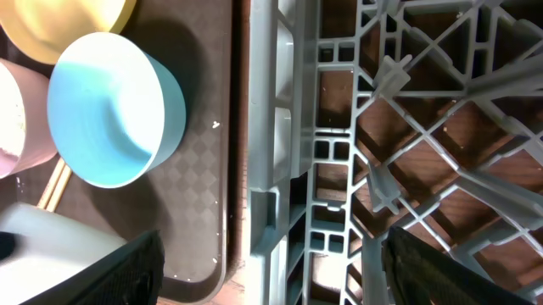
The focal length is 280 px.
Prompt: Distance from the jaw tips to the grey rack at <288, 127> along the approach axis, in m? Digits only.
Response: 0.071

Prompt: Give me the side offset to the chopsticks at <53, 186>, measured from the fingertips. Give it in m.
Response: 0.243 left

Prompt: What's the along-axis gap between the gripper tips and the chopsticks at <53, 186>, in m? Digits only.
Response: 0.187

Prompt: How far does the light blue bowl at <109, 109> sit from the gripper fingertips, in m? Digits only.
Response: 0.242

Prompt: Up or down, and how much, to bring the fingers in line with the grey rack at <288, 127> in the wrist camera picture, in m?
Response: 0.020 up

